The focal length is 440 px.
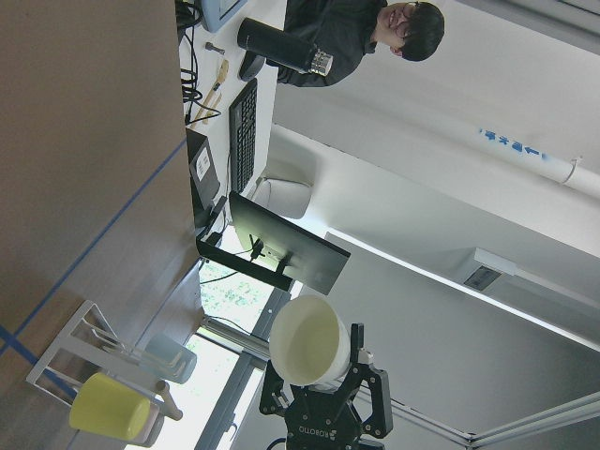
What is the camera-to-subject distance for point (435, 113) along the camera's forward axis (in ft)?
7.914

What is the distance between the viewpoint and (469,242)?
8.171 feet

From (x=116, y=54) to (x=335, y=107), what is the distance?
2.094m

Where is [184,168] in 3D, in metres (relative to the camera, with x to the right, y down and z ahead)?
(-0.211, -0.108, 0.793)

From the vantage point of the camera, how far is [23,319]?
53.1 centimetres

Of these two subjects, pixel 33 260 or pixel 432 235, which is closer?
pixel 33 260

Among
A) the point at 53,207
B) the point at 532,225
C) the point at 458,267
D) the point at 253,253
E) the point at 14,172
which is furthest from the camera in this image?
the point at 458,267

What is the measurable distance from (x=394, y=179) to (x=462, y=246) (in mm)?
599

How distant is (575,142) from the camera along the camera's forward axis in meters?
2.539

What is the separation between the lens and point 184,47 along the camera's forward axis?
0.825 m

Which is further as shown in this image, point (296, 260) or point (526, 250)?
point (526, 250)

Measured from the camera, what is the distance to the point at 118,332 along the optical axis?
818 millimetres

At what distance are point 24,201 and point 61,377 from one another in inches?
12.35

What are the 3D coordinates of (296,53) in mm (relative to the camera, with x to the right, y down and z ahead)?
(-9, -401, 1007)

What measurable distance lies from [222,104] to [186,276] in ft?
1.453

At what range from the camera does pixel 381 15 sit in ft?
5.257

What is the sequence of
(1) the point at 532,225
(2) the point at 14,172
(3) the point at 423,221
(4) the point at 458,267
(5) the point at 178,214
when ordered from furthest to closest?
(4) the point at 458,267 > (3) the point at 423,221 > (1) the point at 532,225 > (5) the point at 178,214 > (2) the point at 14,172

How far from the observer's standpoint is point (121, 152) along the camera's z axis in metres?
0.586

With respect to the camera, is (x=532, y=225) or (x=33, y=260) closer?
(x=33, y=260)

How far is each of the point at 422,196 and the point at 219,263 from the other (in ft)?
4.842

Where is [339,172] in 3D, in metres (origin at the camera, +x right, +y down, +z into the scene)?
(0.225, -0.312, 2.490)

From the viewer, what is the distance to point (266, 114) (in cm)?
151.8

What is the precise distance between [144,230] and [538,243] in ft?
7.102
